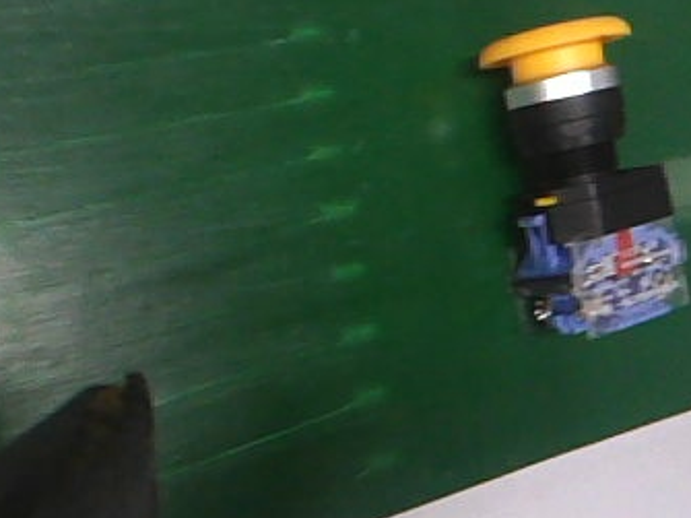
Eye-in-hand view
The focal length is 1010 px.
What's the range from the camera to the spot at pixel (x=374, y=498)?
About 0.242 m.
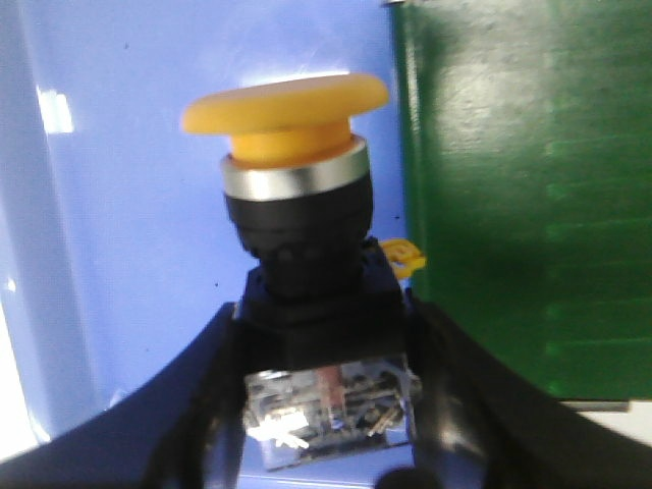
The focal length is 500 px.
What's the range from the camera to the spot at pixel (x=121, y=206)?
About 0.267 m.
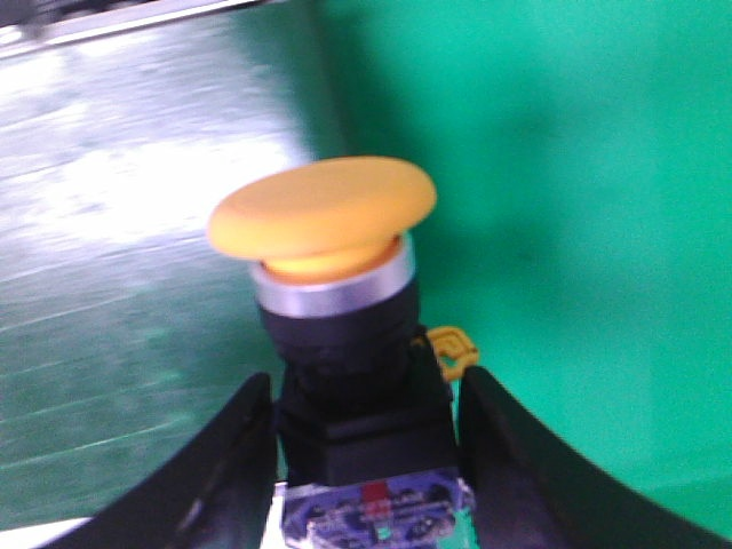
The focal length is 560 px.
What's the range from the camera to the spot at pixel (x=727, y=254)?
About 0.244 m.
